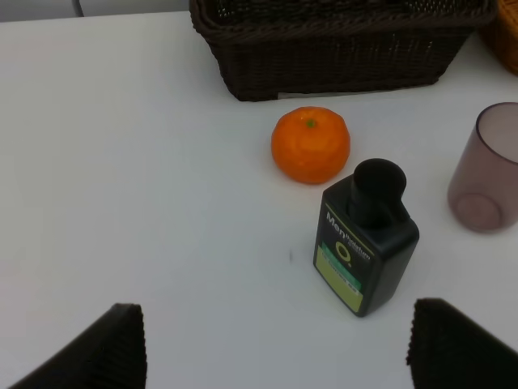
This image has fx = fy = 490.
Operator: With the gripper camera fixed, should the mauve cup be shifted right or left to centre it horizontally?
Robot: Left.
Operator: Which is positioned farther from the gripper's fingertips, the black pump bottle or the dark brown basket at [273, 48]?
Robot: The dark brown basket.
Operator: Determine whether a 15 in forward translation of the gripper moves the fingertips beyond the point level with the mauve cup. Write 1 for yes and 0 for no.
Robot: 1
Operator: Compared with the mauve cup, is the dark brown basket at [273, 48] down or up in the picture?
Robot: Up.
